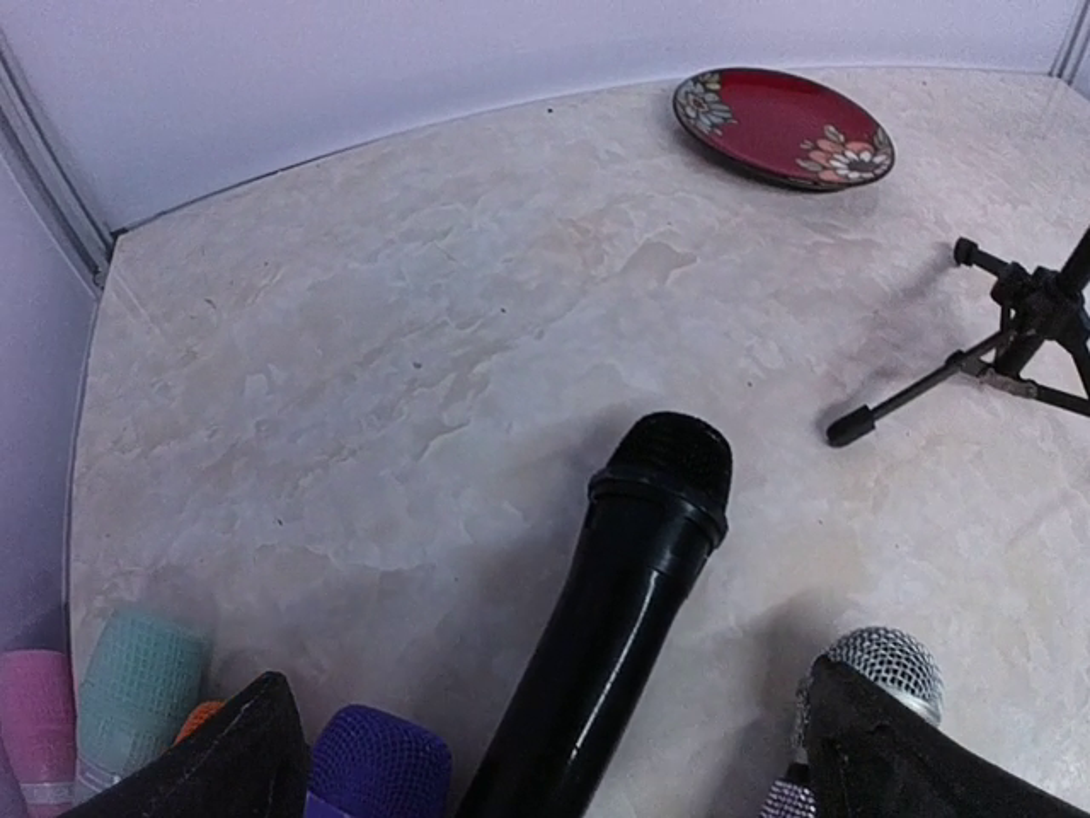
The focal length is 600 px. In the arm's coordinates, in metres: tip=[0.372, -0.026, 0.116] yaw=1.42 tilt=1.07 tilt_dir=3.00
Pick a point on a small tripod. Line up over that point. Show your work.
Small tripod: pixel (1043, 305)
Spot straight below the gripper: (562, 738)
Gap right in the image ≈ 0.209 m
Gap up in the image ≈ 0.131 m
Image right, in the arm's axes = (cos(yaw), sin(yaw)) = (cos(1.42), sin(1.42)) = (0.150, 0.989)
Image up, in the arm's axes = (-sin(yaw), cos(yaw)) = (-0.989, 0.150)
Move = gap right × image right + gap up × image up = 0.209 × (0.150, 0.989) + 0.131 × (-0.989, 0.150) = (-0.098, 0.226) m
New position = tip + move = (0.372, -0.026) + (-0.098, 0.226) = (0.274, 0.200) m
Distance to move = √((-0.098)² + 0.226²) = 0.246 m
Lined up before the move (within 0.02 m)? 0.246 ≥ 0.02, so no
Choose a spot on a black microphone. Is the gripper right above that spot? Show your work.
Black microphone: pixel (656, 515)
Spot straight below the gripper: (562, 738)
Gap right in the image ≈ 0.030 m
Gap up in the image ≈ 0.066 m
Image right, in the arm's axes = (cos(yaw), sin(yaw)) = (cos(1.42), sin(1.42)) = (0.150, 0.989)
Image up, in the arm's axes = (-sin(yaw), cos(yaw)) = (-0.989, 0.150)
Move = gap right × image right + gap up × image up = 0.030 × (0.150, 0.989) + 0.066 × (-0.989, 0.150) = (-0.061, 0.040) m
New position = tip + move = (0.372, -0.026) + (-0.061, 0.040) = (0.311, 0.014) m
Distance to move = √((-0.061)² + 0.040²) = 0.073 m
Lined up (within 0.02 m)? 0.073 ≥ 0.02, so no
